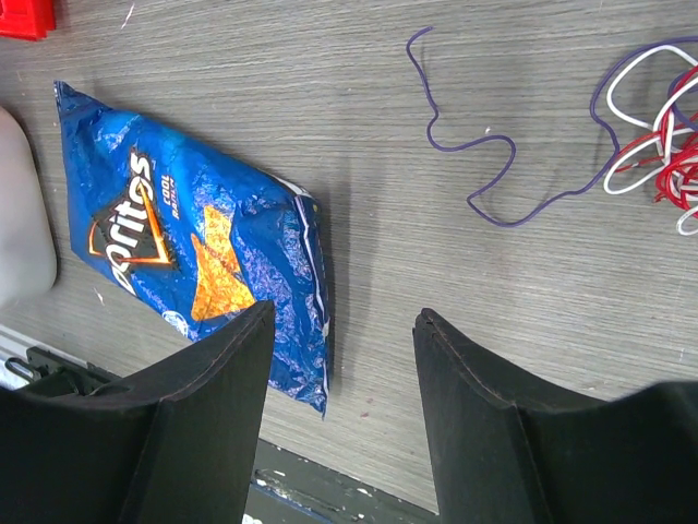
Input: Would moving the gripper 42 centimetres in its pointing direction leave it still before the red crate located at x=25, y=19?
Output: No
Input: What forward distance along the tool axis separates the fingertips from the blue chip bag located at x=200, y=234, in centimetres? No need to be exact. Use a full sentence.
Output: In the pointing direction, the distance still to close between the jaws and the blue chip bag is 15 centimetres.
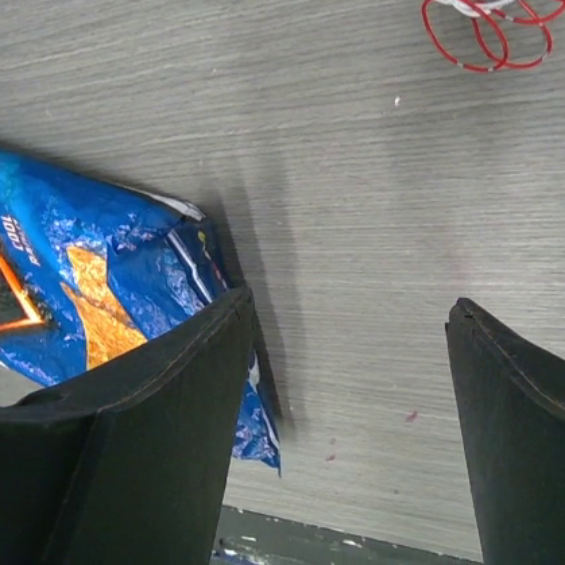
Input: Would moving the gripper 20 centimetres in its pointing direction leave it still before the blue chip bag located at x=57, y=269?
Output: No
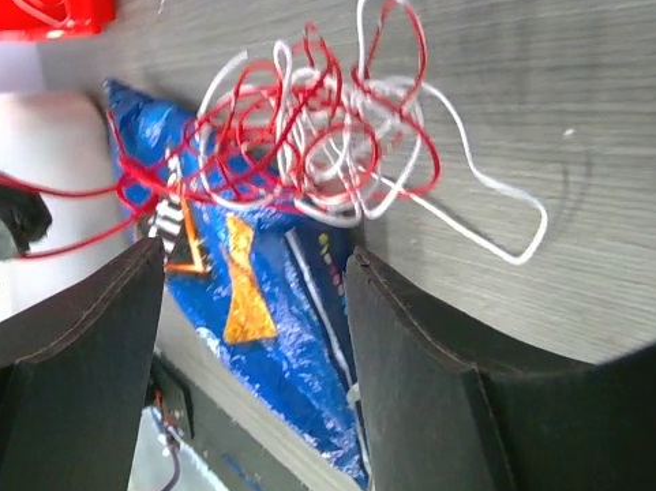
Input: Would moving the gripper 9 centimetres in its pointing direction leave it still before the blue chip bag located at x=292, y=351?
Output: No
